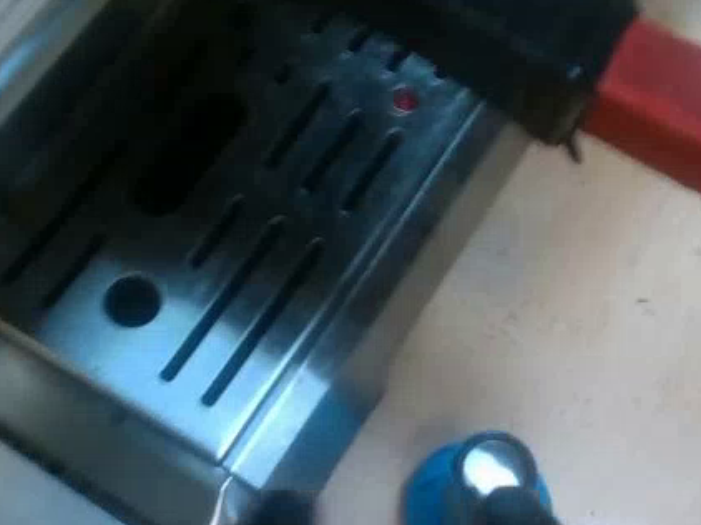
1. What's the distance to point 49,157 from the camera position?
34.4 cm
2. Camera-to-slotted drip tray @ 238,288 range?
32.1 cm
3. What distance is point 406,142 from the camera at?
34.2 cm
4. camera to point 432,444 distance pls
35.1 cm
5. Point 597,226 from the slotted drip tray @ 238,288, distance?
14.7 cm
6. Let me check the distance from point 432,444 to point 264,336.
7.9 cm
7. Tell me the distance between the camera and point 264,336.
31.3 cm
8. Can you tell if point 97,446 is more than 13 cm away from the camera? Yes or no?
Yes
